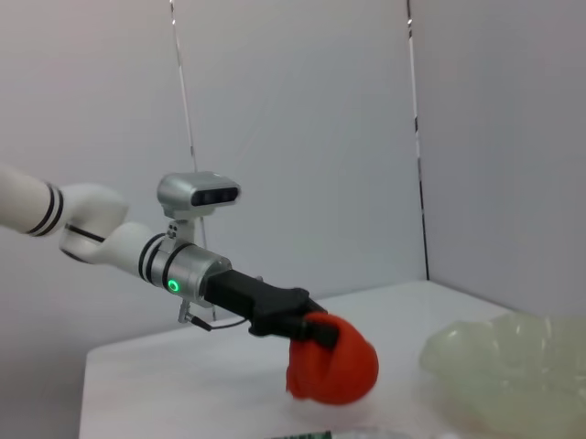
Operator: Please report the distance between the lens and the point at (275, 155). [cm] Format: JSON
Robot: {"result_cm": 93.3}
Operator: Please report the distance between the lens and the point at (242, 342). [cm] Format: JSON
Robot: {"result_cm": 80.5}
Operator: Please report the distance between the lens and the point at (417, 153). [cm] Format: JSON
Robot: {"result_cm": 100.1}
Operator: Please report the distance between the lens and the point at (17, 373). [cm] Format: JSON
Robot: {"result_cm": 84.4}
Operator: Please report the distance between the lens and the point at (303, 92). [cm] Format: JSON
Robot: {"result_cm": 93.2}
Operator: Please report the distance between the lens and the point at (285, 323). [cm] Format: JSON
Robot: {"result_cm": 51.6}
